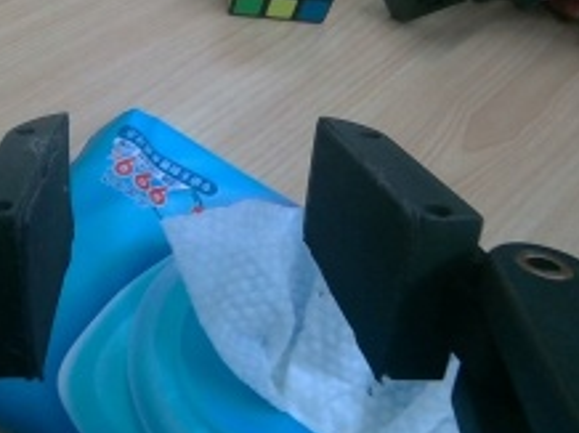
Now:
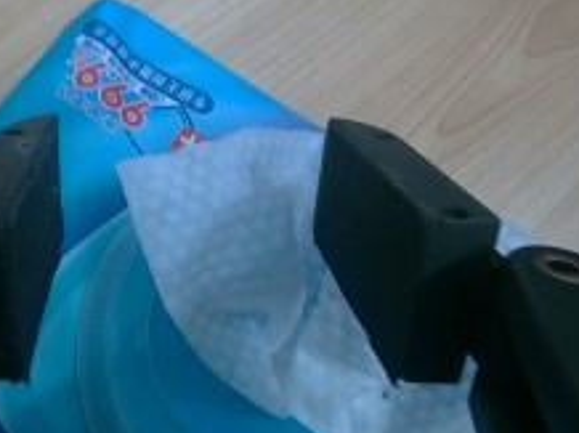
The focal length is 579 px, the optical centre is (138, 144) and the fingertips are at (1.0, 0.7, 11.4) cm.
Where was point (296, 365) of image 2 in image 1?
[289, 377]
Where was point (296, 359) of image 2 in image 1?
[289, 373]
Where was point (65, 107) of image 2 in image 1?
[108, 190]
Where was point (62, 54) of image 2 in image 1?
[102, 151]
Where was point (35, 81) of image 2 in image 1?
[83, 170]
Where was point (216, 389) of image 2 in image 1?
[236, 387]
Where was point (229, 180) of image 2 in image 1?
[240, 233]
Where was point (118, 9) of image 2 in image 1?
[142, 117]
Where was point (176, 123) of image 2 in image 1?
[190, 202]
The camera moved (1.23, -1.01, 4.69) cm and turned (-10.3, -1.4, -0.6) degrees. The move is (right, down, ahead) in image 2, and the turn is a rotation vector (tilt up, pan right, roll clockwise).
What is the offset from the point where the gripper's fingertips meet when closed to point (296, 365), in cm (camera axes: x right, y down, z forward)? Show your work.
Match in image 1: (289, 377)
Lens distortion: small
Corrected for the turn = (289, 377) rotated by (10.3, 1.4, 0.6) degrees = (294, 266)
Shift in y = 266 - 365 = -99 px
Pixels from centre = 266 - 144 = 122 px
Depth = (focal length × move down - pixels from centre × move ahead) / shift = (579 × (-1.01) - 122 × 4.69) / (-99) = (-584.79 - 572.18) / (-99) = -1156.97 / (-99) = 11.7 cm
Right of the camera = (x - centre x) × depth / focal length = (296 - 138) × 11.7 / 579 = 3.2 cm
Down from the camera = (y - centre y) × depth / focal length = (365 - 144) × 11.7 / 579 = 4.5 cm
From the fingertips = (right, down, depth) - fingertips = (3.2, 4.5, 11.7) - (1.0, 0.7, 11.4) = (2.2, 3.8, 0.3) cm
Between the fingers? no
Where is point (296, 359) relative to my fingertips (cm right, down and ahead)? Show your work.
Match in image 1: (289, 373)
Lens distortion: small
Corrected for the turn = (289, 373) rotated by (10.3, 1.4, 0.6) degrees = (294, 262)
Shift in y = 262 - 359 = -97 px
Pixels from centre = 262 - 144 = 118 px
Depth = (focal length × move down - pixels from centre × move ahead) / shift = (579 × (-1.01) - 118 × 4.69) / (-97) = (-584.79 - 553.42) / (-97) = -1138.21 / (-97) = 11.7 cm
Right of the camera = (x - centre x) × depth / focal length = (296 - 138) × 11.7 / 579 = 3.2 cm
Down from the camera = (y - centre y) × depth / focal length = (359 - 144) × 11.7 / 579 = 4.3 cm
From the fingertips = (right, down, depth) - fingertips = (3.2, 4.3, 11.7) - (1.0, 0.7, 11.4) = (2.2, 3.6, 0.3) cm
Between the fingers? no
